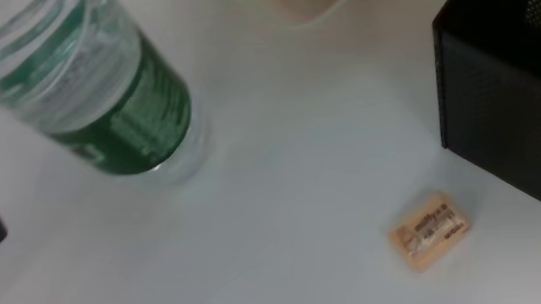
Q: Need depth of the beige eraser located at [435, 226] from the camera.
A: 299 mm
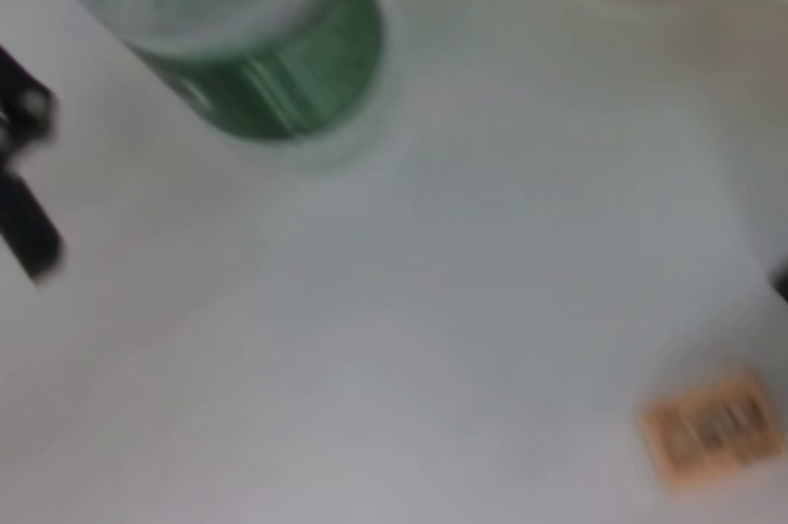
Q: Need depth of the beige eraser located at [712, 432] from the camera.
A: 232 mm
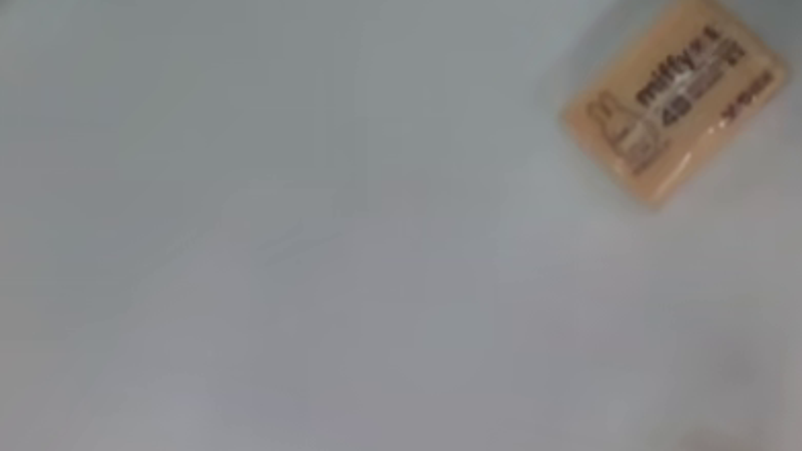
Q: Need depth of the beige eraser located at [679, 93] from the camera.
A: 203 mm
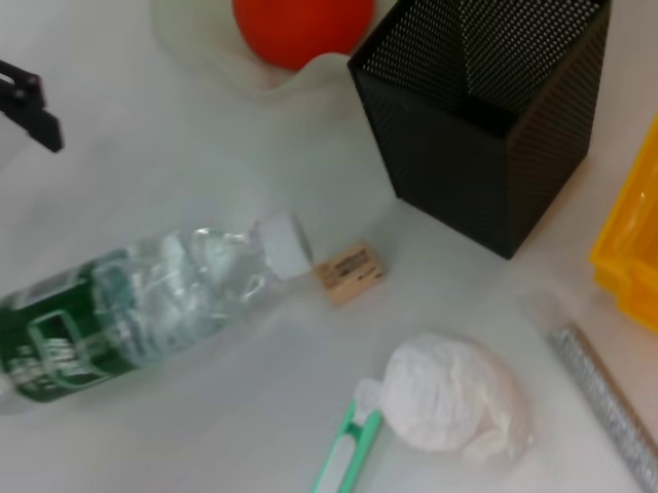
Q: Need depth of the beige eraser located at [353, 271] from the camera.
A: 321 mm
